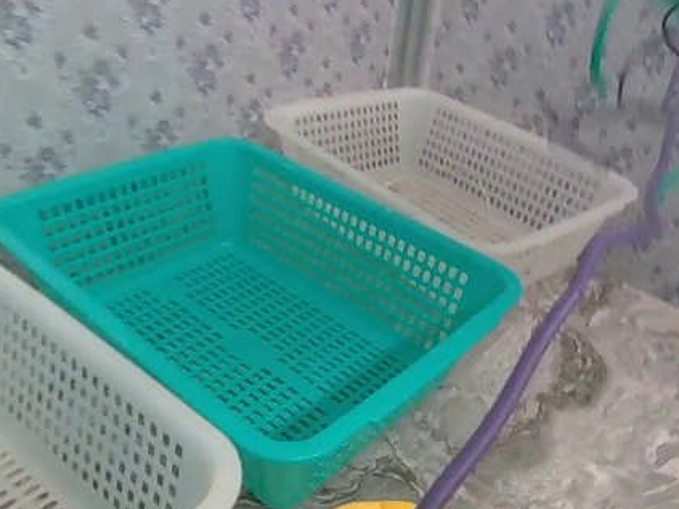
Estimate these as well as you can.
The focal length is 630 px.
how much behind the spot at (676, 468) is the spot at (69, 153)
Answer in millimetres. No need to be exact.

about 112 mm

how much behind the spot at (660, 376) is the spot at (644, 225)
Answer in millimetres. No need to be exact.

about 168 mm

how much behind the spot at (442, 418) is the spot at (612, 296)
Answer in millimetres. No need to be exact.

about 172 mm

What depth would a depth sensor at the camera report for the spot at (207, 403)? Answer in millimetres. No need to be exact.

about 338 mm

